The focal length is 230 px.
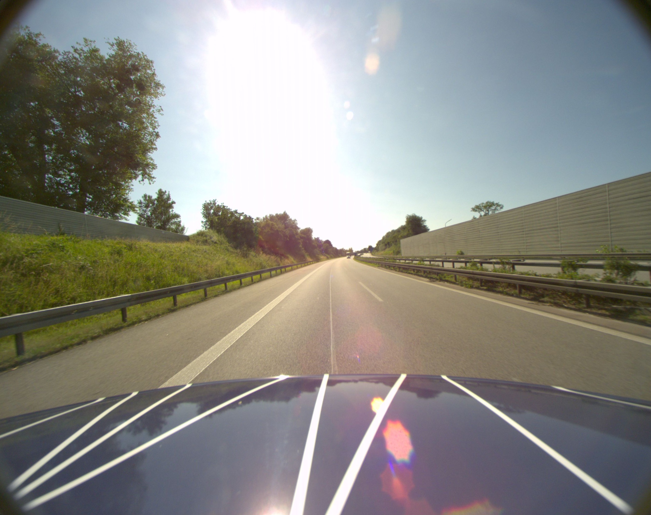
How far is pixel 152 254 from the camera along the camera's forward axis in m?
14.2

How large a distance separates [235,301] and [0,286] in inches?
251

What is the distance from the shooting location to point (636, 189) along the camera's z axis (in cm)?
1660

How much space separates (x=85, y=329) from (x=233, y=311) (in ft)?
13.4

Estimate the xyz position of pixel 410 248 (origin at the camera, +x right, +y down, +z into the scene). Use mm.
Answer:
(25951, -3494, 70559)

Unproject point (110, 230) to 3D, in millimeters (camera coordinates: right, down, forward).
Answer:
(-14493, -1998, 15342)

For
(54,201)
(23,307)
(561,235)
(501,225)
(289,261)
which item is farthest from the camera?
(289,261)

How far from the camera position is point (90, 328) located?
662 cm

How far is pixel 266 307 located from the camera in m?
7.83

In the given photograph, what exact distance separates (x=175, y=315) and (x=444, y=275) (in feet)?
44.9

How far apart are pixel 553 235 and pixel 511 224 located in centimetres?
565

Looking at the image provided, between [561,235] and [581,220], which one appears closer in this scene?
[581,220]

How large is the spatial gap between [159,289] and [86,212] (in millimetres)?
26037

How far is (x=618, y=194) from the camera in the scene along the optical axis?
17644 mm

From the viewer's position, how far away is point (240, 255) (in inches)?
1111

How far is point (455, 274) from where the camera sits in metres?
11.1

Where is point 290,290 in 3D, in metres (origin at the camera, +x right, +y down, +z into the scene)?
(-1.81, 1.55, 11.52)

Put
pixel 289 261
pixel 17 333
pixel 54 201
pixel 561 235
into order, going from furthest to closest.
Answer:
pixel 289 261 → pixel 54 201 → pixel 561 235 → pixel 17 333

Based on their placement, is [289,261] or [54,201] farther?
[289,261]

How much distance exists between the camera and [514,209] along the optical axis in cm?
2786

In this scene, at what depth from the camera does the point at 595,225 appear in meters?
19.4

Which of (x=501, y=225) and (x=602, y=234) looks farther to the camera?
(x=501, y=225)

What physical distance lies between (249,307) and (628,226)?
89.7 ft
